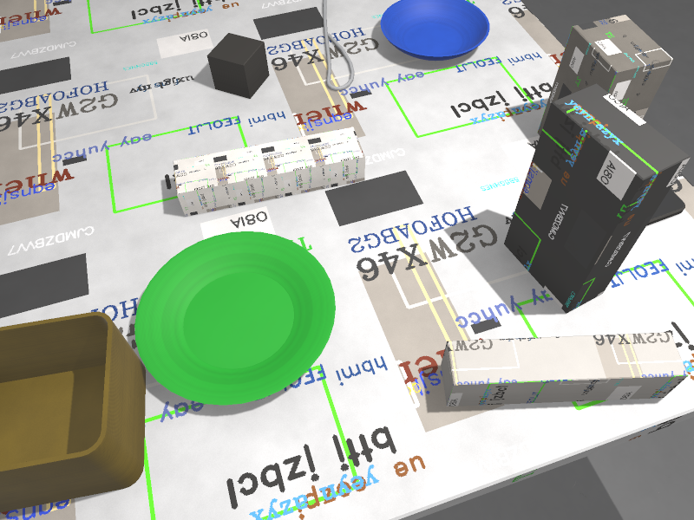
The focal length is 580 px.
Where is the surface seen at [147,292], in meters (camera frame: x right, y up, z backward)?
(-0.186, -0.030, -0.535)

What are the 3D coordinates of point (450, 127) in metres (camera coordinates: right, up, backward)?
(0.123, 0.157, -0.685)

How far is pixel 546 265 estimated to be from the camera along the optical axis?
53.0cm

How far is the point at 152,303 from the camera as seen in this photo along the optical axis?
0.531 meters

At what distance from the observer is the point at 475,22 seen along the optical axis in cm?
77.9

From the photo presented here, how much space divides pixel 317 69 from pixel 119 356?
46.9 centimetres

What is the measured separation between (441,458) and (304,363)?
13.6 cm

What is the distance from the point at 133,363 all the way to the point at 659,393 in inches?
17.22

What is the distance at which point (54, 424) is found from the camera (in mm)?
480

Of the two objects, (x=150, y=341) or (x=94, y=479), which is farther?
(x=150, y=341)

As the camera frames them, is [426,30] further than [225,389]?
Yes

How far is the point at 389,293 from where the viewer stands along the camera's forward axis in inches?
21.72

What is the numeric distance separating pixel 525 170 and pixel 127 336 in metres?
0.450

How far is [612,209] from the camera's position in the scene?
426 mm

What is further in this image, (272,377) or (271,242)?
(271,242)

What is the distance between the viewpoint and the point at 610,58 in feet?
1.746

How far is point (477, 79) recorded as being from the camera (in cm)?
73.7
